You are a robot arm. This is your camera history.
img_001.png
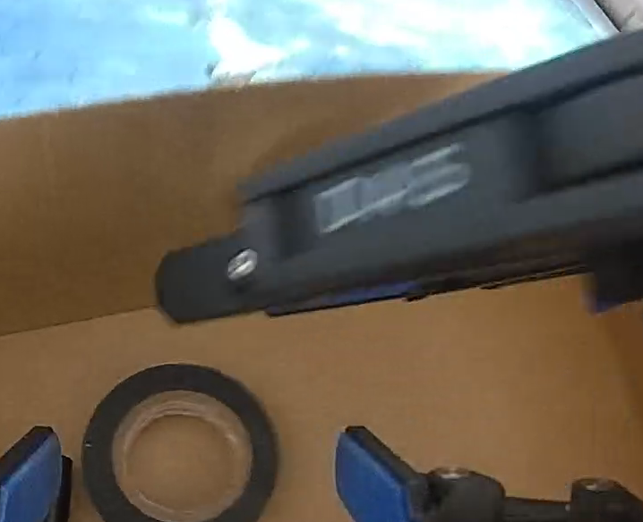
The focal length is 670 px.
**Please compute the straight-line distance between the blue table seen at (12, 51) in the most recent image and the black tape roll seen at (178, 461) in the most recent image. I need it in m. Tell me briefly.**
Approximately 0.227 meters.

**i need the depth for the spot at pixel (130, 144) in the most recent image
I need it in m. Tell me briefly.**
About 0.181 meters.

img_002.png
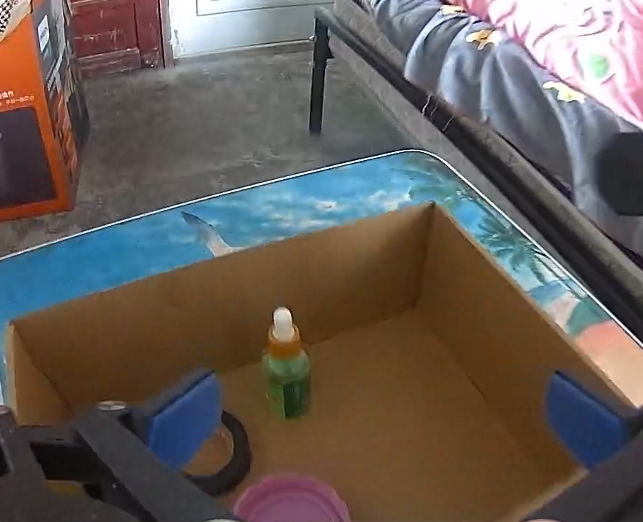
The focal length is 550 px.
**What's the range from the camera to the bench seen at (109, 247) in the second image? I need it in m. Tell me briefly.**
0.516 meters, roughly.

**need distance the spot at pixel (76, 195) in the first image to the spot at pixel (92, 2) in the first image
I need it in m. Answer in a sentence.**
I'd say 0.203 meters.

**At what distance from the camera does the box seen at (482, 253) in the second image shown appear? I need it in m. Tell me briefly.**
Roughly 0.350 meters.

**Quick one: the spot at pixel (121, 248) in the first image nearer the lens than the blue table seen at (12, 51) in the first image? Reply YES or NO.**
YES.

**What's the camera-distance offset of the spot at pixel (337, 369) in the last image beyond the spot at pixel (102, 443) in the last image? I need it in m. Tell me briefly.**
About 0.329 meters.

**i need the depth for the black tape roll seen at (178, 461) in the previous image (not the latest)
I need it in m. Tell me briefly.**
Estimated at 0.219 meters.

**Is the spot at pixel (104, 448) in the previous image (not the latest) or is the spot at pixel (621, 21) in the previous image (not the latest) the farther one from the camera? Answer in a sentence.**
The spot at pixel (621, 21) in the previous image (not the latest) sits farther back.

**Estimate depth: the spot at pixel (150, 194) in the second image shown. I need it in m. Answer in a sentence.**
The camera is 1.369 meters from the spot at pixel (150, 194) in the second image shown.

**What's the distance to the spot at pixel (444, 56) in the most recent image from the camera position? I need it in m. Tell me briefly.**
Maybe 0.790 meters.

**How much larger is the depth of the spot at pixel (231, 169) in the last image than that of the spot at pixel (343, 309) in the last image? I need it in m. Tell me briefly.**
By about 1.028 meters.

